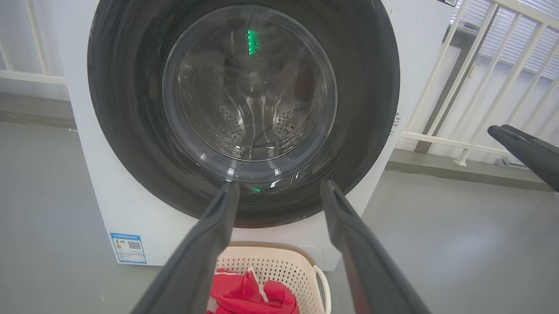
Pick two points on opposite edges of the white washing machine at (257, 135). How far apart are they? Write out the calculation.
True span ≈ 59.9 cm
Edges: (79, 135), (398, 135)
Apparent span = 398 - 79 = 319 px
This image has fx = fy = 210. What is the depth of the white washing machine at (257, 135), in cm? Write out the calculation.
Depth = focal length · true span / apparent span = 210 · 59.9 / 319 = 39.4 cm
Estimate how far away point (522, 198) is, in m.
1.44
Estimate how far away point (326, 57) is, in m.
0.34
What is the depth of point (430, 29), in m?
0.34
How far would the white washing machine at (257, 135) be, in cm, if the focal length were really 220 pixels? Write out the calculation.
Depth = focal length · true span / apparent span = 220 · 59.9 / 319 = 41.3 cm
